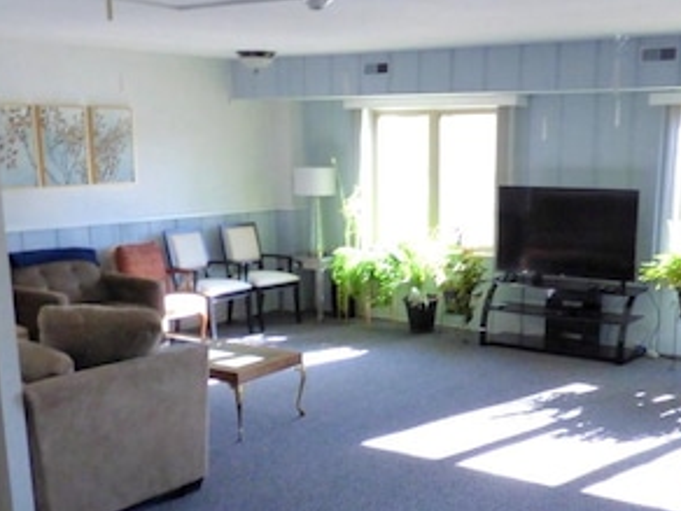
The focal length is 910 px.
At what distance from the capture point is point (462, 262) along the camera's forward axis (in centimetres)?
790

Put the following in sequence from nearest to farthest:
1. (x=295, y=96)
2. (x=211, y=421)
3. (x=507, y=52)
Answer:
(x=211, y=421) < (x=507, y=52) < (x=295, y=96)

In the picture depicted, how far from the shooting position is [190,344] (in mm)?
4698

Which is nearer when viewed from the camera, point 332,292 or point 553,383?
point 553,383

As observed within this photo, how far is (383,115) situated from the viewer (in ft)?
28.6

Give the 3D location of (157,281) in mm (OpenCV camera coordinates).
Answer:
(-1421, 219, 7300)

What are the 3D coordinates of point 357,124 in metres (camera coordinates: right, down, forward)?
(0.18, -1.21, 8.81)

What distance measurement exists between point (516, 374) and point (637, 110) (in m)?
2.26

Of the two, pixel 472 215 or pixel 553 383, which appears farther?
pixel 472 215

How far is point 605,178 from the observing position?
7.24 meters

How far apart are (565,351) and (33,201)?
14.2 feet

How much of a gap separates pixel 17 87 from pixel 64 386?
404 cm

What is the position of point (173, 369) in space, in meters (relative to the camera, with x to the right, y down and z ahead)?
(-0.77, 0.54, 4.28)

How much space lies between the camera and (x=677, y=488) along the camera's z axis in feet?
13.9

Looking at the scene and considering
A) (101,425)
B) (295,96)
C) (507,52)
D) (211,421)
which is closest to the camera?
(101,425)

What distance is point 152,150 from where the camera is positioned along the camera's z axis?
8232 millimetres

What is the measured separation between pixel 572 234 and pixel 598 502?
3.42 m

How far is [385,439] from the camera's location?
5149mm

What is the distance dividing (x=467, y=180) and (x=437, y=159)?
14.4 inches

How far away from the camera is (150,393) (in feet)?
13.7

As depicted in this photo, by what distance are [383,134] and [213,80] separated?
162 cm

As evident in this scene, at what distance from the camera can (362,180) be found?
879cm

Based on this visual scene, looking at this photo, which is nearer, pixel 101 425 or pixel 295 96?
pixel 101 425
